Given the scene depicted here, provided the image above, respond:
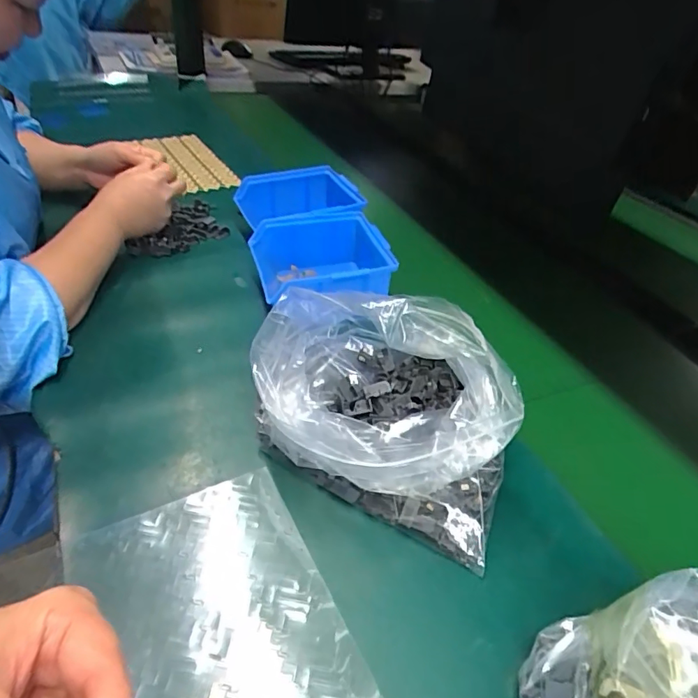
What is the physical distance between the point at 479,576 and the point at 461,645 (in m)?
0.046

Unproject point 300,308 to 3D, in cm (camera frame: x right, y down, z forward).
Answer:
(-4.2, -3.5, 43.4)

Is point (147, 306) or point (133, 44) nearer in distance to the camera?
point (147, 306)

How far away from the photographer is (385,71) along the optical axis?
1.500 m

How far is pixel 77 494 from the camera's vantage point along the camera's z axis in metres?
0.353

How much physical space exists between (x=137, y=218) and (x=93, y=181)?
164 mm

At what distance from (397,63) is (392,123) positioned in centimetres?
40.4

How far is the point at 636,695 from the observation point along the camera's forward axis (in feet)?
0.720

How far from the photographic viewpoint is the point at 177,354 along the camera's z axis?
469 mm

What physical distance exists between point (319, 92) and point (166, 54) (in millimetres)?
356

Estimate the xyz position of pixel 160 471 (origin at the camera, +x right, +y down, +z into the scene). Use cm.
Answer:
(-14.0, 9.1, 37.4)

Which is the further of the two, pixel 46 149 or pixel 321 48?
pixel 321 48

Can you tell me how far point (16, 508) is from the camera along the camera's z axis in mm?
607

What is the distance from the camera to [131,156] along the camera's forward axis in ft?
2.000

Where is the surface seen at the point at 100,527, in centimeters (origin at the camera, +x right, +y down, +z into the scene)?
(-16.6, 11.9, 33.5)

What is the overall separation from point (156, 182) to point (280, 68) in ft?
3.107

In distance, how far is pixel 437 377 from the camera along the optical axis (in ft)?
1.385

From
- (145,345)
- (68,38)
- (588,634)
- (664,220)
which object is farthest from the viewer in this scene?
(68,38)

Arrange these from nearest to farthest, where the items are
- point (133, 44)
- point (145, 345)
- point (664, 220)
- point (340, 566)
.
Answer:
1. point (340, 566)
2. point (145, 345)
3. point (664, 220)
4. point (133, 44)

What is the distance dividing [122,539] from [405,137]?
1.011 metres

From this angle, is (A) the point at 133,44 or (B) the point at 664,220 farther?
(A) the point at 133,44

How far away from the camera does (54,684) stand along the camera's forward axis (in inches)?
7.38

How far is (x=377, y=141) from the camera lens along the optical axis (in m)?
1.128
